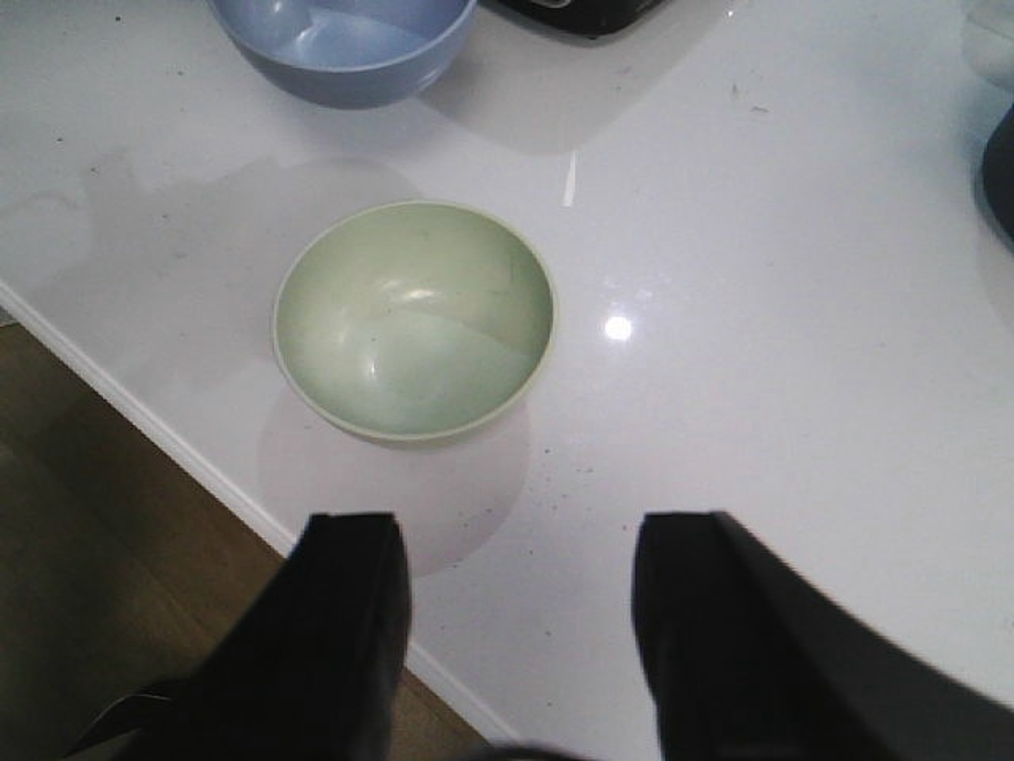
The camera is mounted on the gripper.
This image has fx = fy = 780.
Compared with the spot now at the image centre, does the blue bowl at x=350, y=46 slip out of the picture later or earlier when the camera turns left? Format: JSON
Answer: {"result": "later"}
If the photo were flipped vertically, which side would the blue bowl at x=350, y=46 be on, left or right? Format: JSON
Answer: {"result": "left"}
